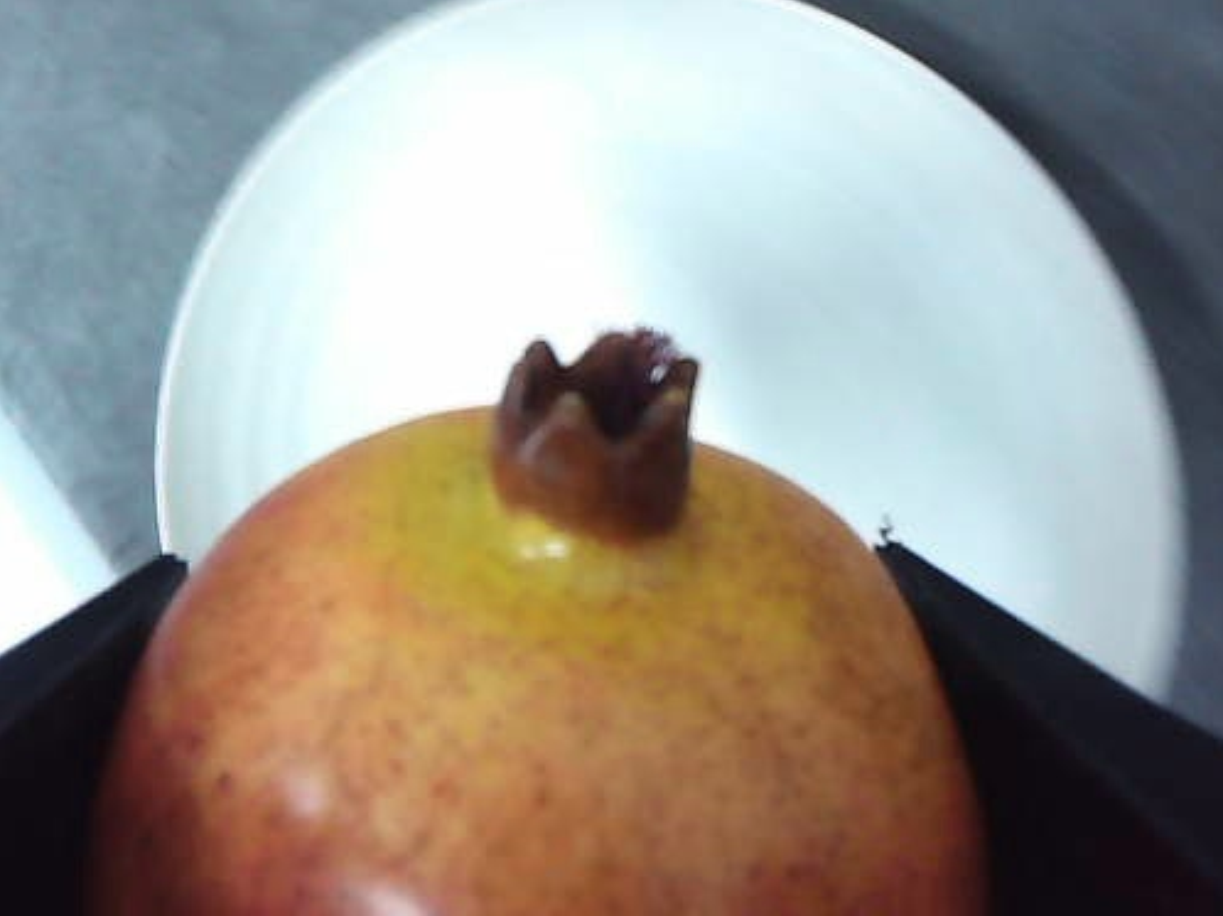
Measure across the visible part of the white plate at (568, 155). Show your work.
Real span ≈ 19.1 cm
Edges: (209, 234), (1153, 365)
Apparent span = √((1153 − 209)² + (365 − 234)²) = 953 px
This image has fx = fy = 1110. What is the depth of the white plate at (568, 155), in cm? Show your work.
Distance from the camera = focal length × real span / apparent span = 1110 × 19.1 / 953 = 22.2 cm
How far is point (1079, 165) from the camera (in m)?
0.21
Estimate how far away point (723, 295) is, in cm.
23.4
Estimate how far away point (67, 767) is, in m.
0.09
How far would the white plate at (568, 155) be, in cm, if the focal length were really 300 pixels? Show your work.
Distance from the camera = focal length × real span / apparent span = 300 × 19.1 / 953 = 6.0 cm
